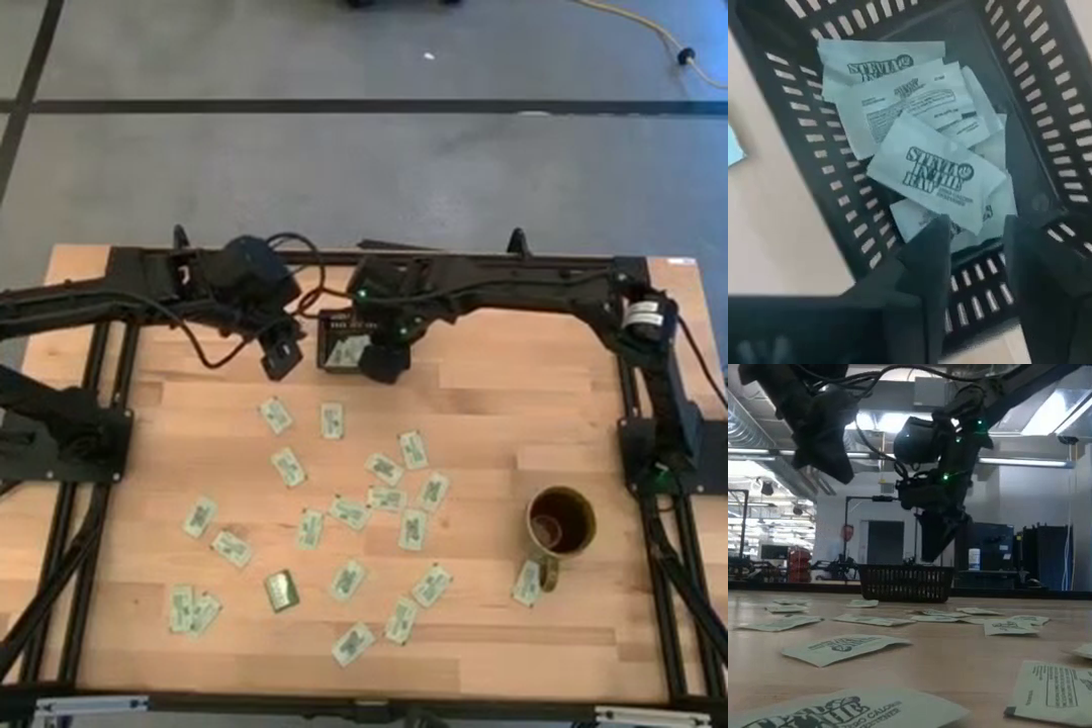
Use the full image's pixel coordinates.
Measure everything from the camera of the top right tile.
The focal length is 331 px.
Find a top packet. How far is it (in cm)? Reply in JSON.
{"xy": [937, 175], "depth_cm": 16.0}
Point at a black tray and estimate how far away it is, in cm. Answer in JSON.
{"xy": [1076, 142], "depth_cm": 14.3}
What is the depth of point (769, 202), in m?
0.17
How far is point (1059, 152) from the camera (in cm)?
15.8
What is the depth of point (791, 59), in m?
0.14
